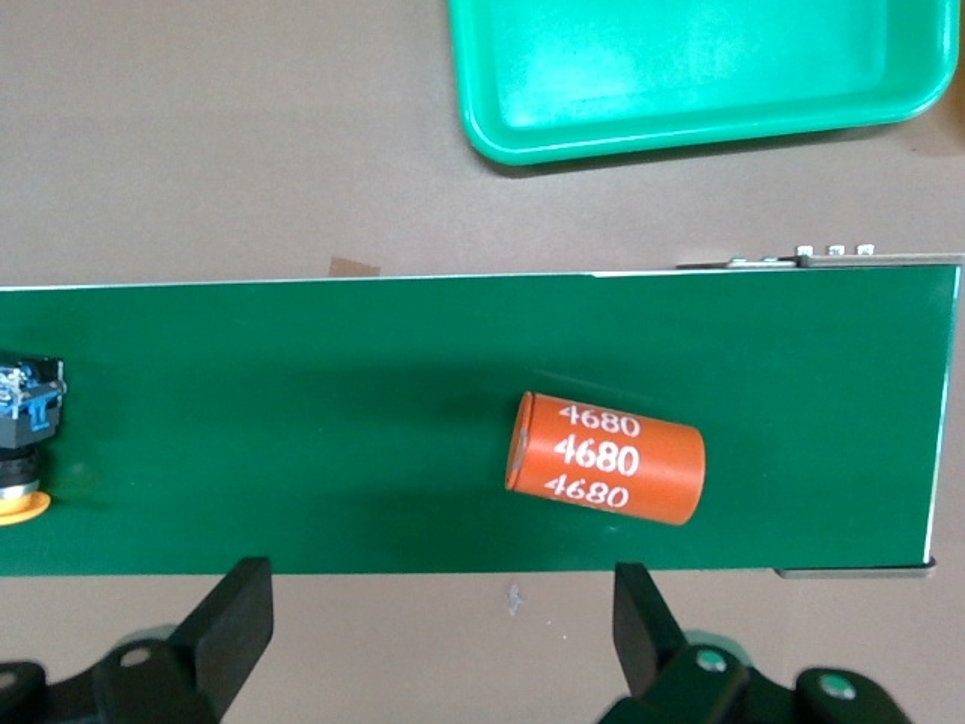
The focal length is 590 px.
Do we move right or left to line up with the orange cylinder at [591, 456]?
right
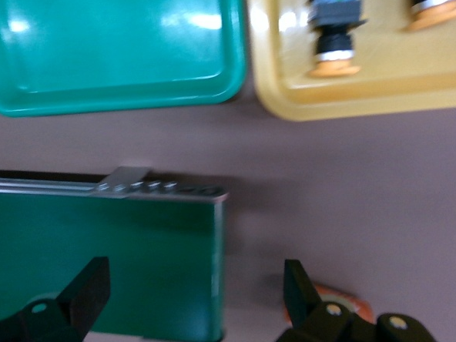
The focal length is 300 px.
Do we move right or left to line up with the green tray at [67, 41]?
left
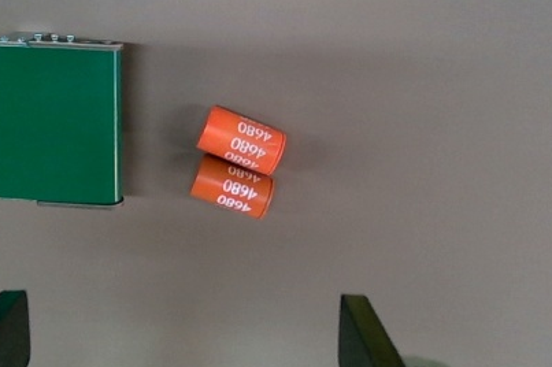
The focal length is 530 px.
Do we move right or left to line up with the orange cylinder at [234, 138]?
right
